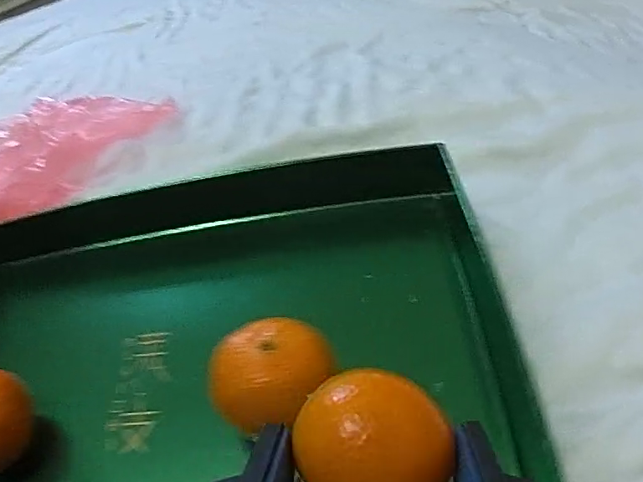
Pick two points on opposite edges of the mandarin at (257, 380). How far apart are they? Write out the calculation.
Actual size ~ 4.4 cm
Edges: (225, 419), (305, 323)
Size in the image = sqrt((305 - 225)**2 + (419 - 323)**2) = 125 px
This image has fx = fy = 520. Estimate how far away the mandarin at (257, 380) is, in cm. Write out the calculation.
Depth = focal length * actual size / size in the image = 520 * 4.4 / 125 = 18.3 cm
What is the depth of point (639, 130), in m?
0.285
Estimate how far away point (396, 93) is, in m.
0.355
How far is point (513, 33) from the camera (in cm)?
42.8
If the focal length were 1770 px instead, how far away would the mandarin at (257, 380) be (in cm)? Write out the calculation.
Depth = focal length * actual size / size in the image = 1770 * 4.4 / 125 = 62.3 cm
